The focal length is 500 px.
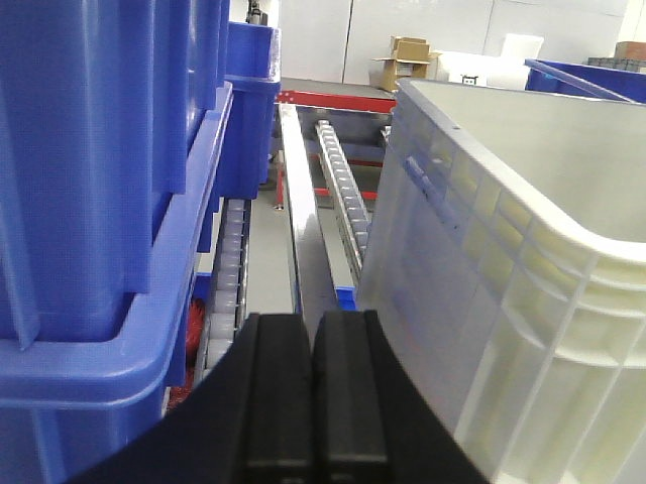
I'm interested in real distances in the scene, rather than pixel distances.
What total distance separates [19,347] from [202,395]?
127mm

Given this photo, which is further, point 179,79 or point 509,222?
point 179,79

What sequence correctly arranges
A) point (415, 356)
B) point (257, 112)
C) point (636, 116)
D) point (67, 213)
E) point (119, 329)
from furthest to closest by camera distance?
1. point (257, 112)
2. point (636, 116)
3. point (415, 356)
4. point (119, 329)
5. point (67, 213)

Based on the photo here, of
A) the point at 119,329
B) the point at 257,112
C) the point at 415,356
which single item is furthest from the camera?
the point at 257,112

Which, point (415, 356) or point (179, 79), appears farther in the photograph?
point (415, 356)

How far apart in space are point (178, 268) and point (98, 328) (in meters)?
0.051

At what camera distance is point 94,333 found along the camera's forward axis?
0.601ft

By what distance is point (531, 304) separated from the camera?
0.211 metres

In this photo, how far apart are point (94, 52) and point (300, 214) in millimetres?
355

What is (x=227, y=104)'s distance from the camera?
1.808ft

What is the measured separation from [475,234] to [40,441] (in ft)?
0.695

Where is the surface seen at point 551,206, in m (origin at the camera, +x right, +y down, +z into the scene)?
(0.099, -0.005, 0.204)

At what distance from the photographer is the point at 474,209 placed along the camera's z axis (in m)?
0.255

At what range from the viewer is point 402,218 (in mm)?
378

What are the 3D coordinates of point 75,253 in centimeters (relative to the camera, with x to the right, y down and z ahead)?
(-7.9, 1.2, 16.9)

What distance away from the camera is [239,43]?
807 millimetres

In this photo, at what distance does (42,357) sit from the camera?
6.90 inches

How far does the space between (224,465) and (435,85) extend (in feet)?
1.280

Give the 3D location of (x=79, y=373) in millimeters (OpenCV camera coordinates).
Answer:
(-81, 54, 176)

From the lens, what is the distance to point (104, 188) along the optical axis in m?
0.171

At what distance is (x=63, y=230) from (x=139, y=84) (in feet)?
0.195

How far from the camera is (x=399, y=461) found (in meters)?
0.069

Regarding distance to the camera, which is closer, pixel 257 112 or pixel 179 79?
pixel 179 79
